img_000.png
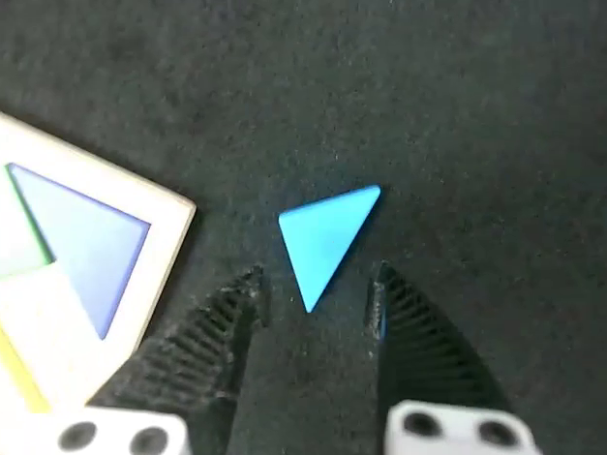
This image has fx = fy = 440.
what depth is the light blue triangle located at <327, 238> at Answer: 14.9 cm.
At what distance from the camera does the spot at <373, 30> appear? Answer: 13.5 cm.
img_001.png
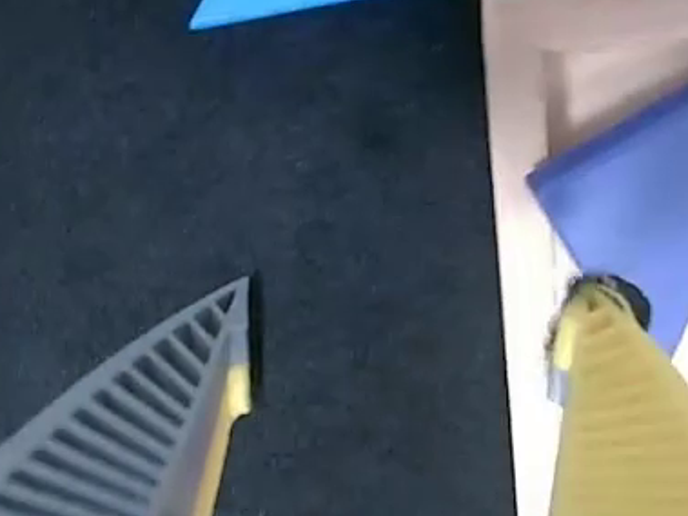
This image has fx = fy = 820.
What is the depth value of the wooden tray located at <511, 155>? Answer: 14.2 cm.
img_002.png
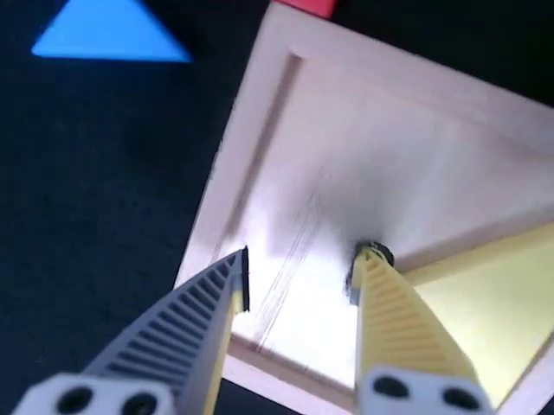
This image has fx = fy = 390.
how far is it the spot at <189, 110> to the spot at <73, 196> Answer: 6.3 cm.
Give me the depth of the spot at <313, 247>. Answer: 14.3 cm.
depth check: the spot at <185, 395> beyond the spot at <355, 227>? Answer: No.
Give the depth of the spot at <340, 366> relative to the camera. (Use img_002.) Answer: 15.4 cm.
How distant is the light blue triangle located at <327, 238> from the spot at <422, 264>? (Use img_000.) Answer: 3.6 cm.
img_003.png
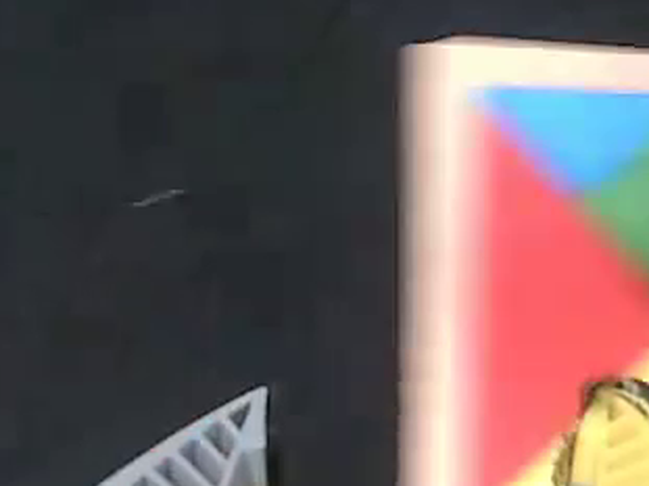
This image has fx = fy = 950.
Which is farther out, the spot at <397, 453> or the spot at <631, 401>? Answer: The spot at <397, 453>.
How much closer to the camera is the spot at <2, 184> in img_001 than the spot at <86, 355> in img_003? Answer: 3.8 cm.
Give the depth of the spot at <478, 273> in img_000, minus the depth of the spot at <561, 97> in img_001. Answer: 2.0 cm.
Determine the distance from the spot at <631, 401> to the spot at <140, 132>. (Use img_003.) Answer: 12.3 cm.
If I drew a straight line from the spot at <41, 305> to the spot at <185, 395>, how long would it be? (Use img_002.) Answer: 13.8 cm.
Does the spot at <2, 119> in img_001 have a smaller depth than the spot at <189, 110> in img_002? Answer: No.
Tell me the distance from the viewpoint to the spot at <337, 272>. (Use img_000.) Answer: 15.6 cm.
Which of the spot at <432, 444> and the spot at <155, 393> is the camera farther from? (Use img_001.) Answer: The spot at <432, 444>.
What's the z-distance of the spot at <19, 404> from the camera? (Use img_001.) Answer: 19.7 cm.
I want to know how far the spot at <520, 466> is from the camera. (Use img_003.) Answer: 21.0 cm.
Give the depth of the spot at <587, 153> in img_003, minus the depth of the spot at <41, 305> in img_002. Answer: 2.9 cm.
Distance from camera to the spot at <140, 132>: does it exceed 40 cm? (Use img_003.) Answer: No.
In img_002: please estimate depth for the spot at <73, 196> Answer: 15.9 cm.
